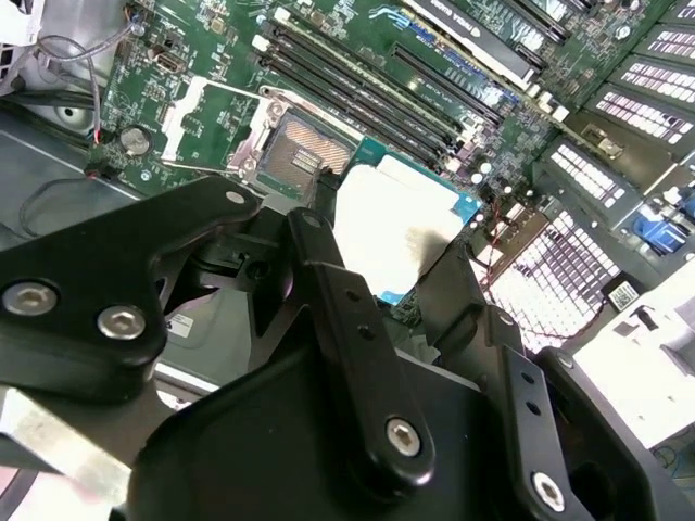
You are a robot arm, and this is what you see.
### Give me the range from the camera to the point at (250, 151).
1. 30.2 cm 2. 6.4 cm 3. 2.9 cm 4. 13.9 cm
1. 30.2 cm

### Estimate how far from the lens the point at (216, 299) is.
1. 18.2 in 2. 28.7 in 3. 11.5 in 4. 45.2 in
3. 11.5 in

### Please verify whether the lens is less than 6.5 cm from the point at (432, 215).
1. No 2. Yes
1. No

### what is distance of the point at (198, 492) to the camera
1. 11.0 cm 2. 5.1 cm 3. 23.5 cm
2. 5.1 cm

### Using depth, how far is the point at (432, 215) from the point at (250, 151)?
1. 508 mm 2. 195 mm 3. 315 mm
2. 195 mm

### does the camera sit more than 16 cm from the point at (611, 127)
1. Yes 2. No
1. Yes

